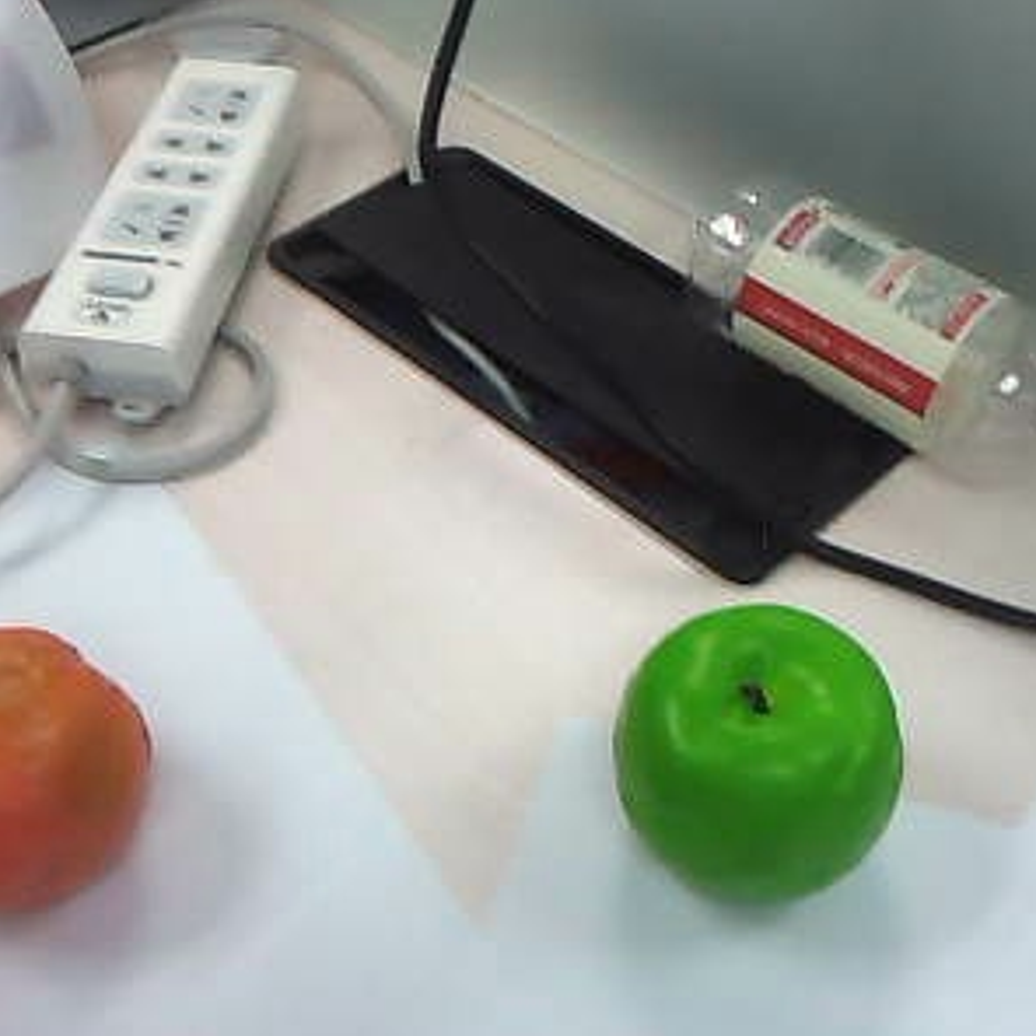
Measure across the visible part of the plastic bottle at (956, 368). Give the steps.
Physical span: about 6.2 cm
Edge pixels: (910, 443), (1004, 291)
Span in the image = sqrt((1004 - 910)^2 + (443 - 291)^2) = 179 px
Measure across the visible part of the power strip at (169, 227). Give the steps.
Physical span: about 6.1 cm
Edge pixels: (99, 197), (247, 261)
Span in the image = sqrt((247 - 99)^2 + (261 - 197)^2) = 161 px
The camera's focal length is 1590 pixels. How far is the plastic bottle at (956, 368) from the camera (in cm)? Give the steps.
Distance from the camera = focal length * physical span / span in the image = 1590 * 6.2 / 179 = 55.1 cm
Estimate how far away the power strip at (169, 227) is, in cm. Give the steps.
Distance from the camera = focal length * physical span / span in the image = 1590 * 6.1 / 161 = 60.2 cm
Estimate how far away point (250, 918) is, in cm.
46.1
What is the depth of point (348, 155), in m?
0.715
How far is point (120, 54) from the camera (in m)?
0.770
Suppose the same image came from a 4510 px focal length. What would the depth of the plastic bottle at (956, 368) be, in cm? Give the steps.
Distance from the camera = focal length * physical span / span in the image = 4510 * 6.2 / 179 = 156.2 cm
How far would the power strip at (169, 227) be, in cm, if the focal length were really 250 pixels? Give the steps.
Distance from the camera = focal length * physical span / span in the image = 250 * 6.1 / 161 = 9.5 cm
